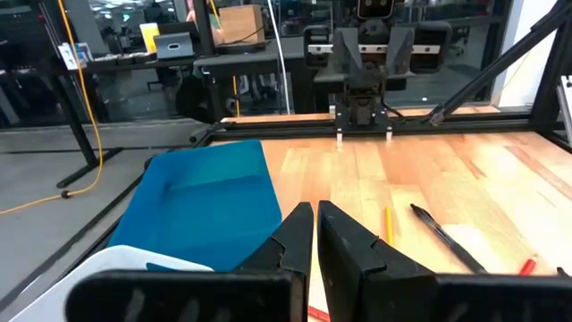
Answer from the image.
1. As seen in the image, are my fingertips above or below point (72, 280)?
In the image, the fingertips are above point (72, 280).
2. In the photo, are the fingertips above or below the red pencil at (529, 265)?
The fingertips appear above the red pencil at (529, 265) in the photo.
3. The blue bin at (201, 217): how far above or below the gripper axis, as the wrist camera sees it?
About 0.171 metres down.
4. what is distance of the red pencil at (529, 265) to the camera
Close to 0.306 metres.
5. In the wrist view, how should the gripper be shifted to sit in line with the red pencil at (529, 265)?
About 0.247 metres right and 0.151 metres down.
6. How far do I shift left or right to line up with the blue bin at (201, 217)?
From here, 0.143 metres left.
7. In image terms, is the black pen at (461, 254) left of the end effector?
no
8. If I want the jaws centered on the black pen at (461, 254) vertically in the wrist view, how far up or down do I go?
Shift 0.151 metres down to line up.
